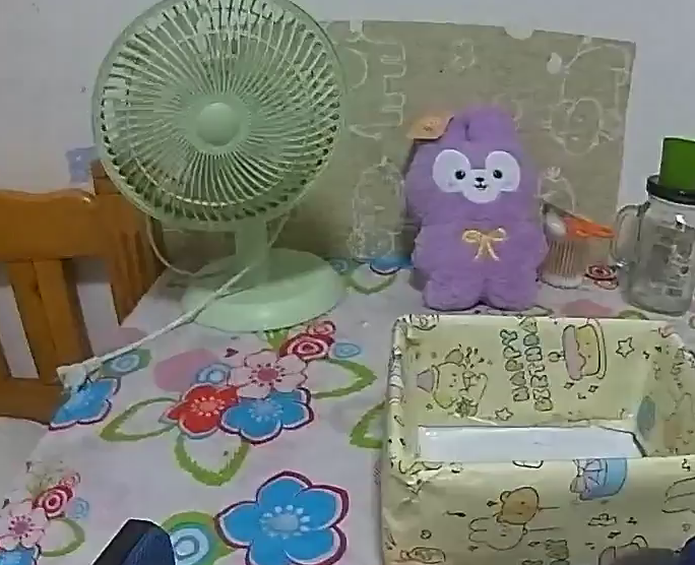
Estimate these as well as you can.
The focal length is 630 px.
1. Verify: the spot at column 355, row 383 has smaller depth from the camera than the spot at column 192, row 463. True or false?
False
2. what is distance of the spot at column 648, row 242 to the camera
Measure in inches.
23.8 in
3. Of the two, the spot at column 213, row 407 and the spot at column 520, row 268, which one is farther back?
The spot at column 520, row 268
4. Could you estimate how far the spot at column 343, row 333 is from the camera (inches)?
23.3 in
5. Tell me the distance from the viewpoint to the spot at column 615, row 34. Measure in inches.
24.9 in
